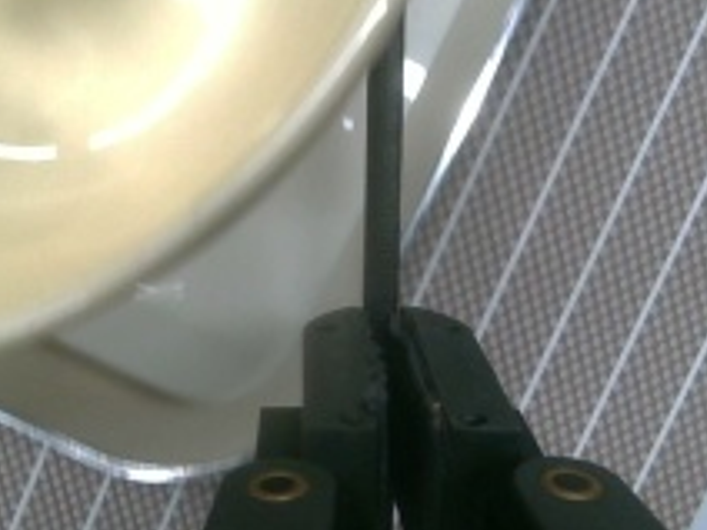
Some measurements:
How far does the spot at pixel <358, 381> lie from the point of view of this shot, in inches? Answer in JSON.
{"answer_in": 3.3}
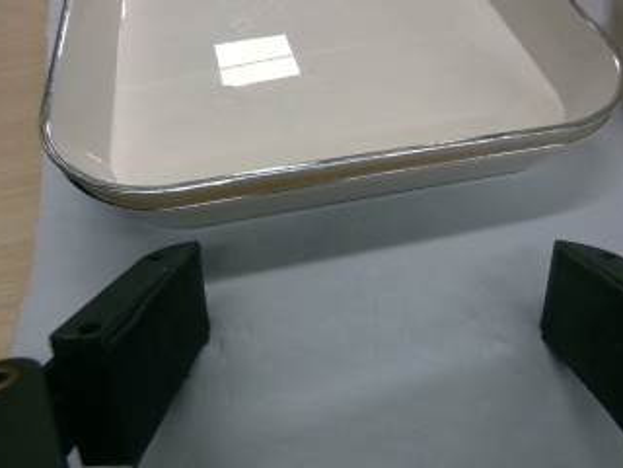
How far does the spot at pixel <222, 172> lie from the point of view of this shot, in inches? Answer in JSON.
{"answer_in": 4.9}
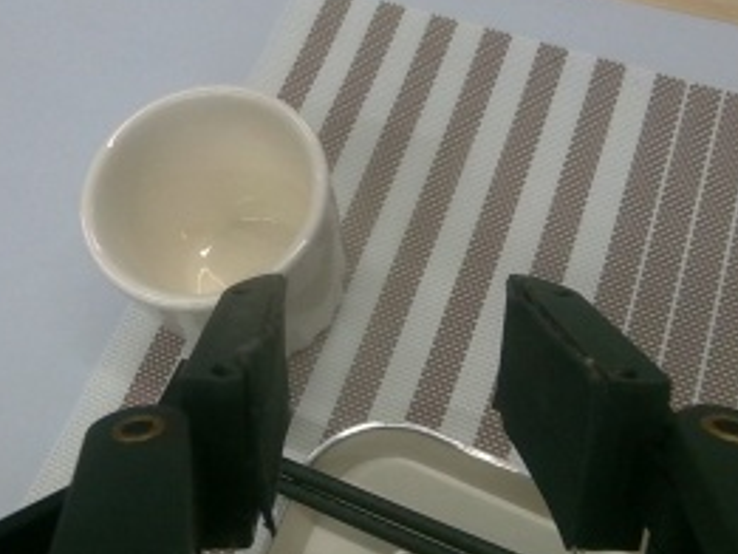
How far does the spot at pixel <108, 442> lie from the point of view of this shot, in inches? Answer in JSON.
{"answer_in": 2.6}
